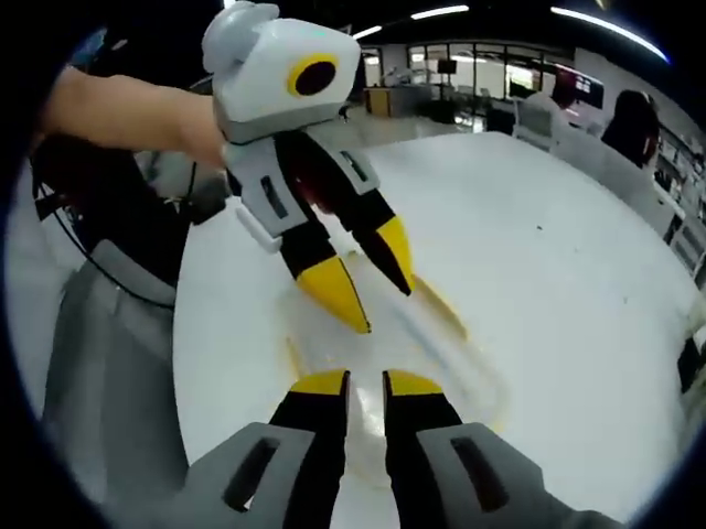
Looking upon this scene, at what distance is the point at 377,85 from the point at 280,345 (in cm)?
597.8

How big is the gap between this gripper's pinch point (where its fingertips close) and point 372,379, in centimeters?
8.2

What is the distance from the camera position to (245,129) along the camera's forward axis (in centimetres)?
9.4

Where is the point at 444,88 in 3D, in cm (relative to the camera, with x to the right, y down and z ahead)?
(176.5, -387.3, 369.5)

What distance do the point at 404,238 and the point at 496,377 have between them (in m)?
0.16

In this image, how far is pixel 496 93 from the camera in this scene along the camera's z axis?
336.3 centimetres

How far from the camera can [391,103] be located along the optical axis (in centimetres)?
406.5

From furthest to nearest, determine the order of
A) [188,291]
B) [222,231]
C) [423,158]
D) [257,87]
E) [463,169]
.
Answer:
[423,158]
[463,169]
[222,231]
[188,291]
[257,87]

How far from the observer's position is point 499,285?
0.25m

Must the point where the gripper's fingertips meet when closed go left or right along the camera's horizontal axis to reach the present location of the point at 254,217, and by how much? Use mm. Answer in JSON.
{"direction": "left", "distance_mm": 66}

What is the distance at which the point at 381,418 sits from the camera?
17.0cm

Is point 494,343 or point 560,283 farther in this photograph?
point 560,283

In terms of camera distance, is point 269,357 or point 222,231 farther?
point 222,231

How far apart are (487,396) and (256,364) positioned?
23.0 cm

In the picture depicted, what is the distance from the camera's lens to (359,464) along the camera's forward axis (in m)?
0.14

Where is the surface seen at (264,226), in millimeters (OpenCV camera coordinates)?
(-49, -21, 109)

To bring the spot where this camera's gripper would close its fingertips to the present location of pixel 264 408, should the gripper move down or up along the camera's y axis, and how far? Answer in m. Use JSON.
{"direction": "down", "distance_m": 0.078}

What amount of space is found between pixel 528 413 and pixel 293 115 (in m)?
0.29

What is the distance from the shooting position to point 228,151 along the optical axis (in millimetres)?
103

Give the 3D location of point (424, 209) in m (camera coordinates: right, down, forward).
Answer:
(0.103, -0.097, 0.369)

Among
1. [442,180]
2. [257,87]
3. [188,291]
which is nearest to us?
[257,87]

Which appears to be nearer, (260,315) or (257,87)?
(257,87)

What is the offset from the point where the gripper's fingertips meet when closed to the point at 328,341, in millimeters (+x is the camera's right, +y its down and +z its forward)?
(-45, 19, 101)

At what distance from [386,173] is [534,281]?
37.0cm

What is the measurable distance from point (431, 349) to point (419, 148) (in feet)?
1.93

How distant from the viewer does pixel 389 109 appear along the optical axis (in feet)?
13.72

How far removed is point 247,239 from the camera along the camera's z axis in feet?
1.21
